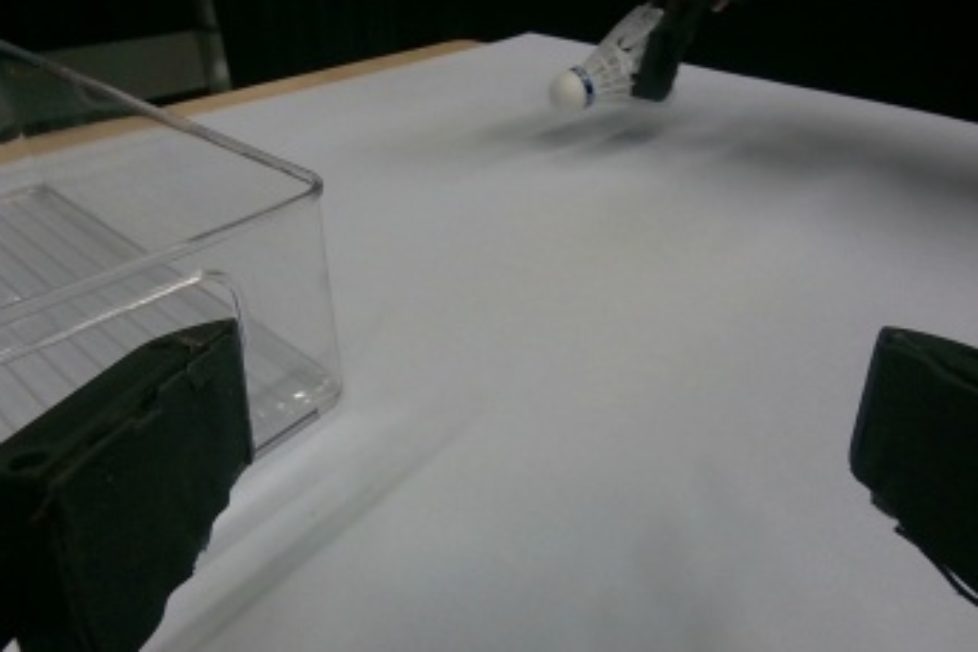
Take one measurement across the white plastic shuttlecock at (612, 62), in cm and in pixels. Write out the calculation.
True size ≈ 3.1 cm
Opposite edges: (599, 47), (631, 83)
Size in the image = √((631 − 599)² + (83 − 47)²) = 48 px
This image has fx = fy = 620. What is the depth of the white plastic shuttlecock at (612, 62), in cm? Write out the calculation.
Distance from the camera = focal length × true size / size in the image = 620 × 3.1 / 48 = 40.0 cm
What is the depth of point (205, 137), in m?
0.20
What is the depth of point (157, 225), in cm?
25.3
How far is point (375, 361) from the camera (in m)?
0.23
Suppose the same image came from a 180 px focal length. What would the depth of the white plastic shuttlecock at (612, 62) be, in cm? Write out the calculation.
Distance from the camera = focal length × true size / size in the image = 180 × 3.1 / 48 = 11.6 cm
